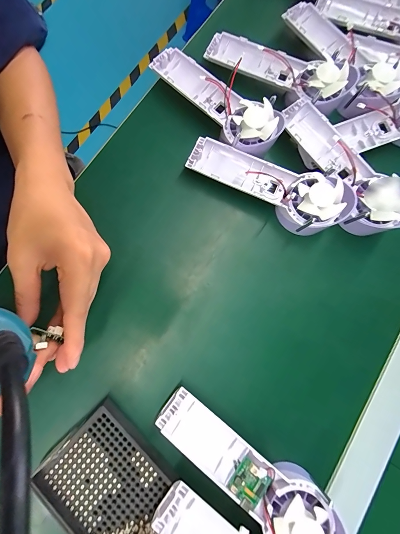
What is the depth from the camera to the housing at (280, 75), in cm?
33.1
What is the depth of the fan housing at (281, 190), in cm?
31.4
